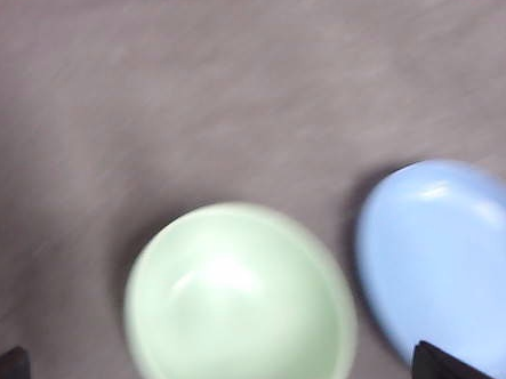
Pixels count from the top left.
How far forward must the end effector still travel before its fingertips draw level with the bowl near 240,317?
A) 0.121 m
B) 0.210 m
B)

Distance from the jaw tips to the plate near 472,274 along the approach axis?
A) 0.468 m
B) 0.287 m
B)

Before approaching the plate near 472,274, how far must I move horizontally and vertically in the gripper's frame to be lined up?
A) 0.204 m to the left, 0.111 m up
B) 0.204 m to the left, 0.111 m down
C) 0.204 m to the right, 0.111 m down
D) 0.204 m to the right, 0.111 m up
C)

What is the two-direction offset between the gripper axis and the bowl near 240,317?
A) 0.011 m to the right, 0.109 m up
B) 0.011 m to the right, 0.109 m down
B)

